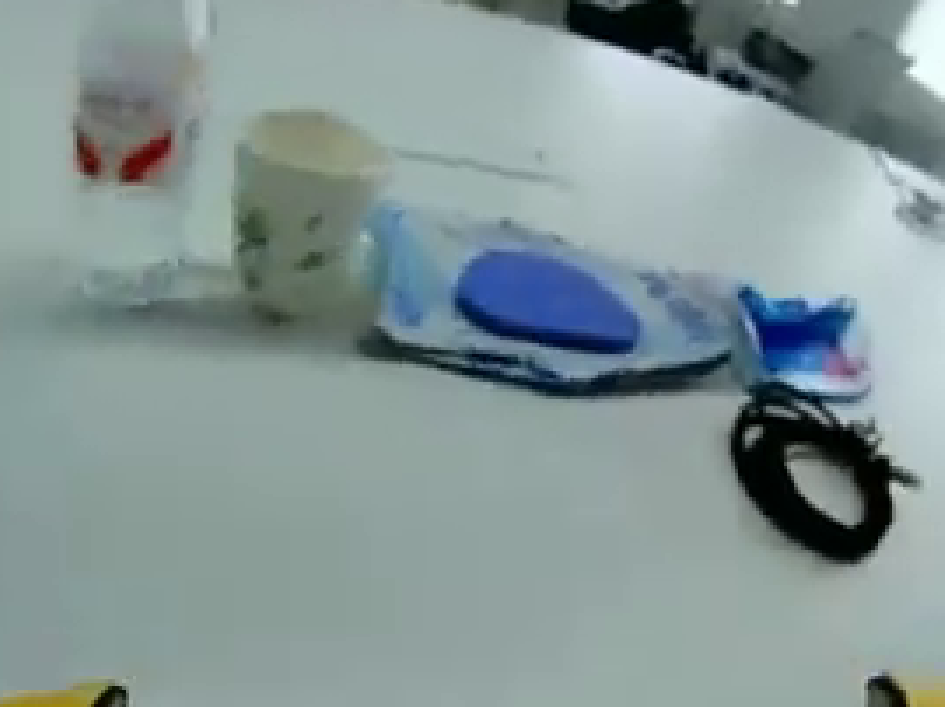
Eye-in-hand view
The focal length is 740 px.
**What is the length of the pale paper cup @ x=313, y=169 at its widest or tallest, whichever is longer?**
9.7cm

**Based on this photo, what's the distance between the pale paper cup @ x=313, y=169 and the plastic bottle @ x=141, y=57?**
8.5cm

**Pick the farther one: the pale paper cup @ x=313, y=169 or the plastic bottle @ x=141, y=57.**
the pale paper cup

